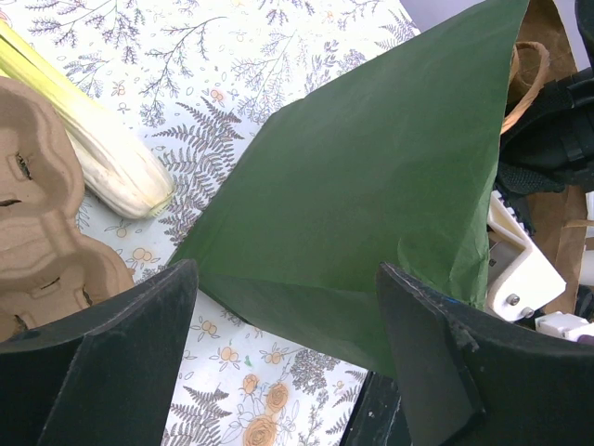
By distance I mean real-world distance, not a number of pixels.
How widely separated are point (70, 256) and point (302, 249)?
0.169 metres

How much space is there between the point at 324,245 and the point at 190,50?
0.941ft

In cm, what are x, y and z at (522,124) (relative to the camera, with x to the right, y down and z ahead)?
(12.6, -5.5, 19.5)

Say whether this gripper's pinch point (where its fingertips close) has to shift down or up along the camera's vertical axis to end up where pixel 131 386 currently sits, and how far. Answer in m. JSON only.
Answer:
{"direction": "down", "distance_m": 0.022}

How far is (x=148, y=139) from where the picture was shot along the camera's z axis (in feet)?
1.120

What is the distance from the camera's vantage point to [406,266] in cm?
15.0

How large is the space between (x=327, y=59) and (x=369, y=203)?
1.178 feet

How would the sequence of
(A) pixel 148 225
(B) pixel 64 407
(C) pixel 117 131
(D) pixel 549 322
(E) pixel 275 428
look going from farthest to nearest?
1. (E) pixel 275 428
2. (A) pixel 148 225
3. (C) pixel 117 131
4. (D) pixel 549 322
5. (B) pixel 64 407

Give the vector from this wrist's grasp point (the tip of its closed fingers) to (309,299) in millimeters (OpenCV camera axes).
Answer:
(12, 22, 50)

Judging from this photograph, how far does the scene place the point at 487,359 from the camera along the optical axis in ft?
0.220

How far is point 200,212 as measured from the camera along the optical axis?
366mm

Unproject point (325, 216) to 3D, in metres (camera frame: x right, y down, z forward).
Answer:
(0.020, -0.005, 0.208)

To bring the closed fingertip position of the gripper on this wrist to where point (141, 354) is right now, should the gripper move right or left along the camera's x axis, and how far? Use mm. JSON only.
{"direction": "left", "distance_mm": 38}

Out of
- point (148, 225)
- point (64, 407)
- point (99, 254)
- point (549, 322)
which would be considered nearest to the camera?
point (64, 407)

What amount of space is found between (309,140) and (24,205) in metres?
0.212

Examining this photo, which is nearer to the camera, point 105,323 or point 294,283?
point 105,323

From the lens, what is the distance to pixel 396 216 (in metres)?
0.166

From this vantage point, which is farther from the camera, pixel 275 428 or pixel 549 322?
pixel 275 428

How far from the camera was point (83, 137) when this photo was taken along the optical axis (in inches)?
10.85

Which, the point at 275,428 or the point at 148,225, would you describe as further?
the point at 275,428

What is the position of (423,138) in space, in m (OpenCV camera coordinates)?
(0.065, -0.042, 0.175)

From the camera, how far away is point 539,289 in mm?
169

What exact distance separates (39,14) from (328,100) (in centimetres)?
25.0

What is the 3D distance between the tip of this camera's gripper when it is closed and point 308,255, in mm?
52

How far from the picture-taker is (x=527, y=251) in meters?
0.166

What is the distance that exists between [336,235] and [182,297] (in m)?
0.090

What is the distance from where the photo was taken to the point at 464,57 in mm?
183
